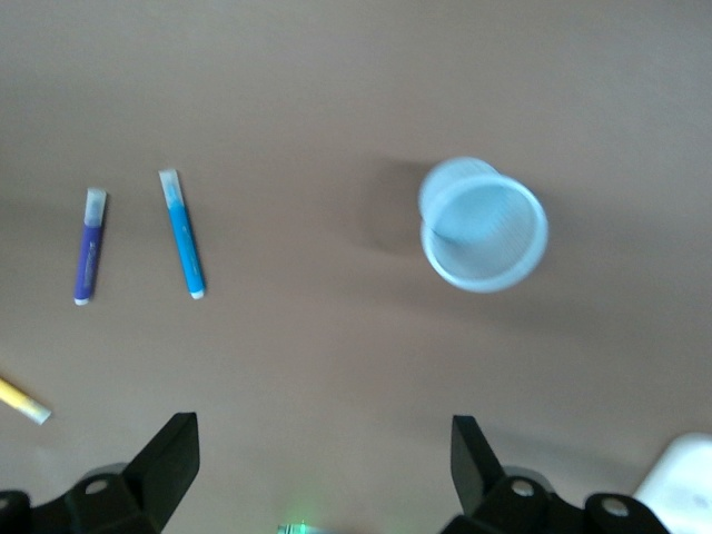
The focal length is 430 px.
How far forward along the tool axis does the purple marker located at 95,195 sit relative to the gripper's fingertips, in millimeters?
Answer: Approximately 269 millimeters.
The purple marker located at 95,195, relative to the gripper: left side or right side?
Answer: Left, I think.
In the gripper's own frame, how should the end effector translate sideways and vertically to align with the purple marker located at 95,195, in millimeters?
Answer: Move 244 millimeters to the left and 101 millimeters up.
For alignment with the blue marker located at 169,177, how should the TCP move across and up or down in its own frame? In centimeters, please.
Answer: To center the blue marker located at 169,177 on the tool axis, the gripper moves 16.7 centimeters to the left and 11.8 centimeters up.
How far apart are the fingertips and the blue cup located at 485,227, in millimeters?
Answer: The gap is 301 millimeters.
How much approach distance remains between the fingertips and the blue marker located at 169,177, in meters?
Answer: About 0.262 meters.
